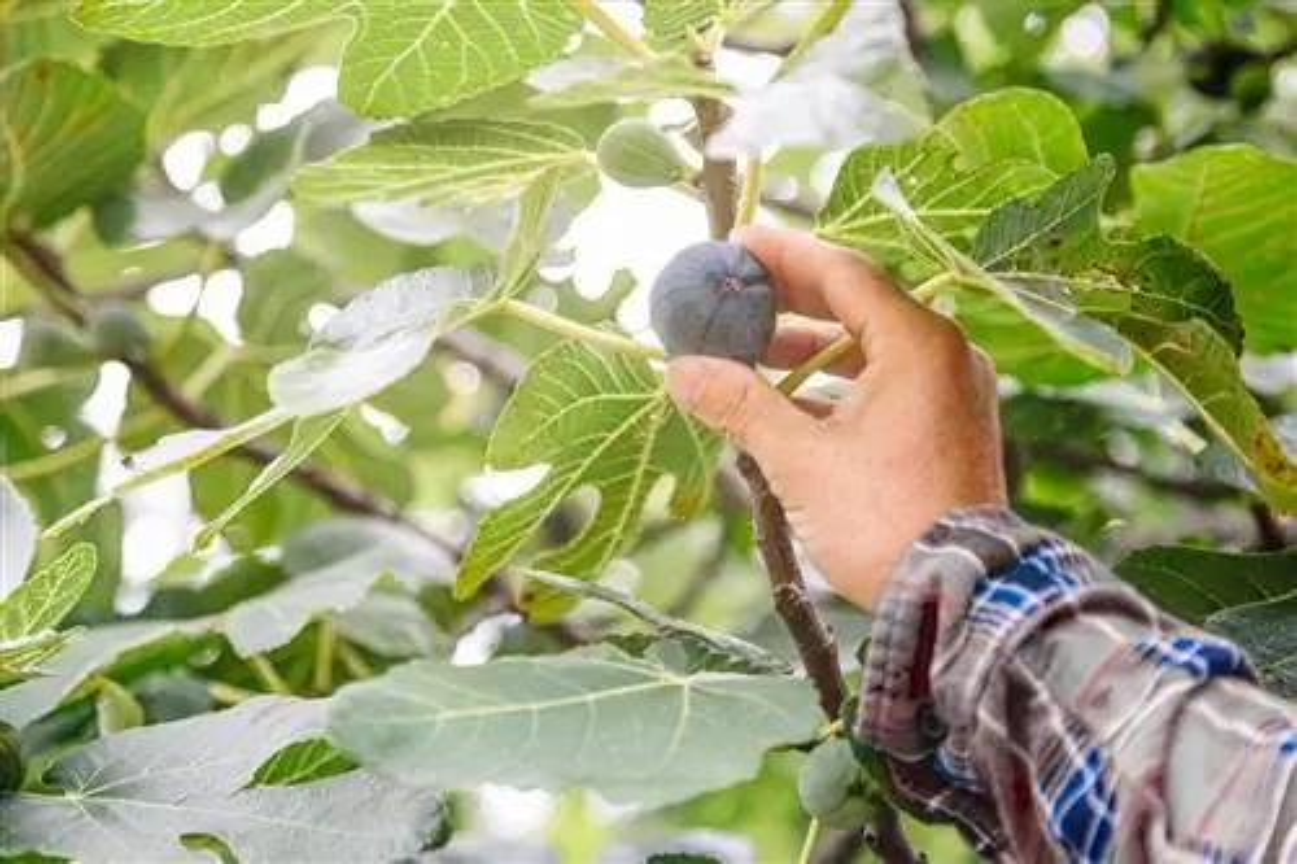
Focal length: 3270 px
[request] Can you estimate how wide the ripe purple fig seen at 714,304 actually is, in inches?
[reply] 1.8 in
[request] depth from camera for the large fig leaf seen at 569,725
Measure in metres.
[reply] 1.114 m
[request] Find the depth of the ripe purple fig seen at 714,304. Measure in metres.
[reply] 1.182 m
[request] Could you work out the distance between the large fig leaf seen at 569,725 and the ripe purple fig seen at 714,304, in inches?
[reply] 6.7 in
